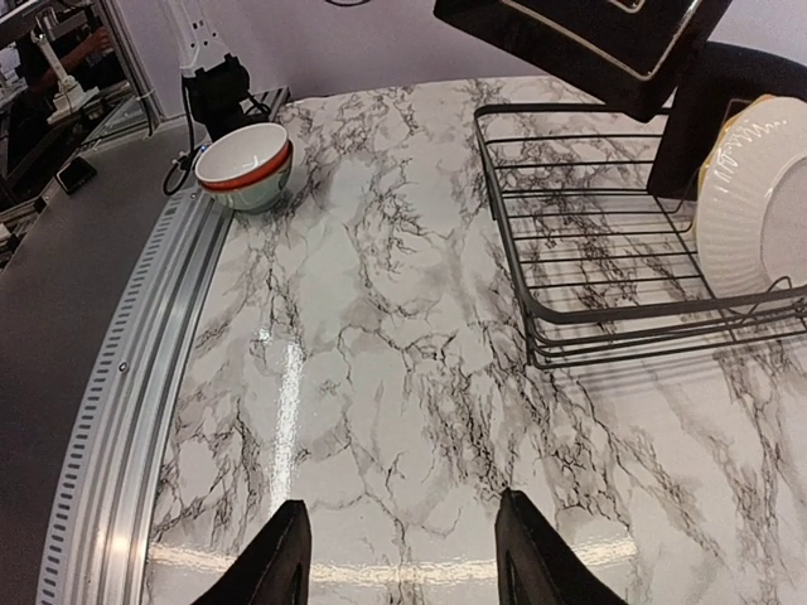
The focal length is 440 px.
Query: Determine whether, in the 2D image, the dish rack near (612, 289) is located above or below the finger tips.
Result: Above.
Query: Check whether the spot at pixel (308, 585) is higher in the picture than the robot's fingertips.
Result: No.
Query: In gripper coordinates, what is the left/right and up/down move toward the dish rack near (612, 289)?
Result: 20.0 cm to the right and 6.7 cm down.
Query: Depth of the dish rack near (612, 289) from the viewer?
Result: Roughly 36.7 cm.
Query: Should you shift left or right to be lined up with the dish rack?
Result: Right.
